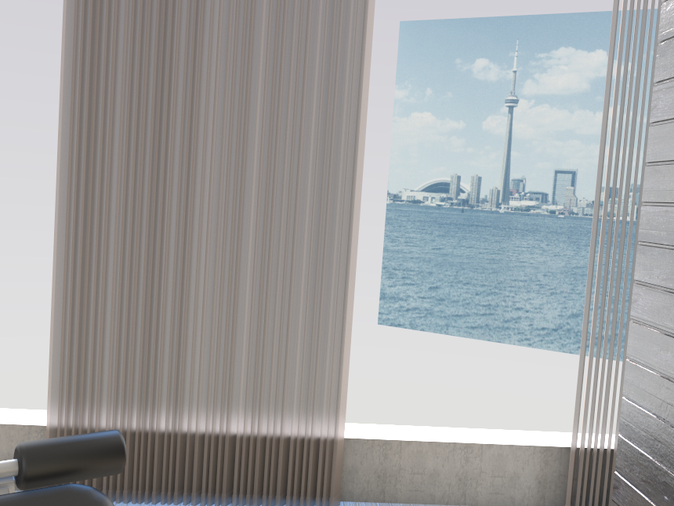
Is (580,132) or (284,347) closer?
(284,347)

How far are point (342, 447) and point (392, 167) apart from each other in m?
31.4

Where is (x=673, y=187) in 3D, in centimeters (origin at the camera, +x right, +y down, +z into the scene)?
(100, -20, 205)

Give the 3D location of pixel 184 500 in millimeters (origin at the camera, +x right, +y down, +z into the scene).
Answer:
(-584, 945, 2671)

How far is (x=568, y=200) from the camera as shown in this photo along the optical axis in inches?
1189

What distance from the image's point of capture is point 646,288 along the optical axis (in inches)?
85.6

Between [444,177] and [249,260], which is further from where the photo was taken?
[444,177]

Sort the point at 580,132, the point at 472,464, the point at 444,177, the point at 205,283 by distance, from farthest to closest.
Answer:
the point at 444,177, the point at 580,132, the point at 472,464, the point at 205,283

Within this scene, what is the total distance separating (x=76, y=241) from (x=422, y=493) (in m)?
1.68

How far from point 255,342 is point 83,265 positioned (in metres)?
0.70

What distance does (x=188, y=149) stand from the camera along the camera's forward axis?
256 cm

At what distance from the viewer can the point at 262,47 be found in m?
2.55

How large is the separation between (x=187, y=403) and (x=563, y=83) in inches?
1196

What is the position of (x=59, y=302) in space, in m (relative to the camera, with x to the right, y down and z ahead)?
(-1.03, 0.18, 2.59)

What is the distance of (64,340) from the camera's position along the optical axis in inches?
102

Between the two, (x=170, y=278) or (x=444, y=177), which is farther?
(x=444, y=177)

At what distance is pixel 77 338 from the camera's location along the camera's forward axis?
2.59 metres

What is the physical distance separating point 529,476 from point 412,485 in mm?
484

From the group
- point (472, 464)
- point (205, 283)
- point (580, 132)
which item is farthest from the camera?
point (580, 132)

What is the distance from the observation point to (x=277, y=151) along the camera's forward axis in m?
2.59

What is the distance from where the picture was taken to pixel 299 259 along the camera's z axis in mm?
2656

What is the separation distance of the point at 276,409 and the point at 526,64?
30697 millimetres

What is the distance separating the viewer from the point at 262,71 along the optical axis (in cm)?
257
